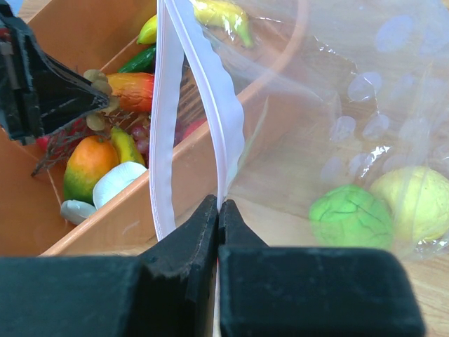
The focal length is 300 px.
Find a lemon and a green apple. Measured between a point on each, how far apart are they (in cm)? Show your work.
Lemon: pixel (415, 201), depth ~ 26.5 cm
Green apple: pixel (350, 217), depth ~ 27.2 cm
Difference in the image plane ~ 5.7 cm
Depth difference = 27.2 - 26.5 = 0.7 cm
Distance = sqrt(difference in the image plane**2 + depth difference**2) = sqrt(5.7**2 + 0.7**2) = 5.7 cm
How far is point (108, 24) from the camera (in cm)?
40.1
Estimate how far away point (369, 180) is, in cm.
31.6
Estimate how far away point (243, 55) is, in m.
0.40
